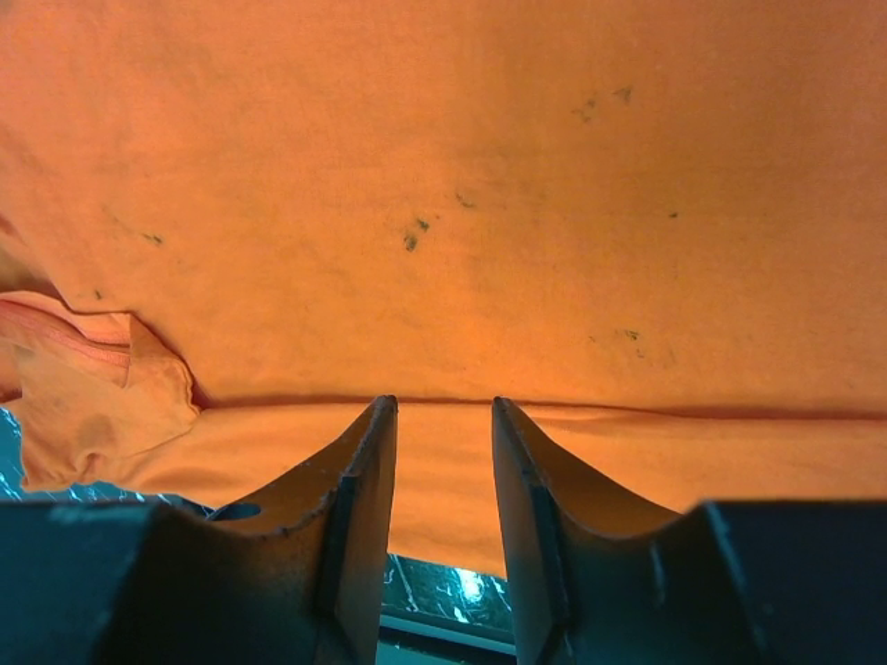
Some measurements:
Query: Report the distance the orange cloth near 586,207 lies ahead of the fingertips along the gripper's heading.
[1] 7.0 cm
[2] 4.8 cm
Result: [1]
Query: Are the gripper and the orange cloth near 586,207 aligned to within 4 cm?
[1] Yes
[2] No
Result: [2]
